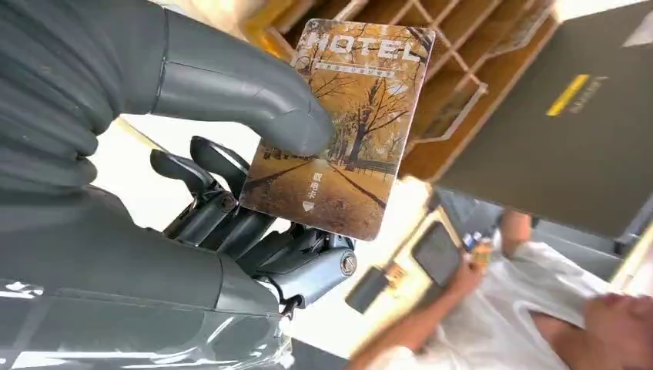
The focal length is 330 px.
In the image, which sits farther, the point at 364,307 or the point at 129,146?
the point at 364,307

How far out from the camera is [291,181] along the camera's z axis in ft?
0.42

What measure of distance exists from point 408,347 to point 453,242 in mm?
199

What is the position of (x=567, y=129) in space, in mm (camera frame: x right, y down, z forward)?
(280, -68, 385)

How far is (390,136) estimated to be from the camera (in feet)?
0.39

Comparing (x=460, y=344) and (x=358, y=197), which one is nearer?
(x=358, y=197)

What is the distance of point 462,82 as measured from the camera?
0.902 feet

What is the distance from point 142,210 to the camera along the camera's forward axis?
278 millimetres

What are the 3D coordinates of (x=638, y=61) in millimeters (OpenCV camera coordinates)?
(357, -145, 379)

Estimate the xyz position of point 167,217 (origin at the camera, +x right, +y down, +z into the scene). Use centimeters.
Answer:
(-13.9, 2.6, 29.0)

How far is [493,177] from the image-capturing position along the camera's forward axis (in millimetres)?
414

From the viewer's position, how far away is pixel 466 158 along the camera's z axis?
470mm

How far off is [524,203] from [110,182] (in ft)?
1.31

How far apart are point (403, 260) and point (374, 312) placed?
99 millimetres

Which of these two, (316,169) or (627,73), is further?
(627,73)

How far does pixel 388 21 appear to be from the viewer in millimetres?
253

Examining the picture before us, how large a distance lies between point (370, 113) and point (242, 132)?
0.613 feet

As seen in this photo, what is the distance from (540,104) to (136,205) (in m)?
0.49

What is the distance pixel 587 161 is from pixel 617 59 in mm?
164

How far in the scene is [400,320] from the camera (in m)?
0.61

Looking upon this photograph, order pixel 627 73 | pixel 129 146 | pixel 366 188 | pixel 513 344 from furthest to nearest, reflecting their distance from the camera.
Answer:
pixel 513 344 → pixel 627 73 → pixel 129 146 → pixel 366 188

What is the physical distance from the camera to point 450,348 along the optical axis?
1.917 ft

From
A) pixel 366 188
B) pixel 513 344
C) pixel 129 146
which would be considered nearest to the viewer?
pixel 366 188
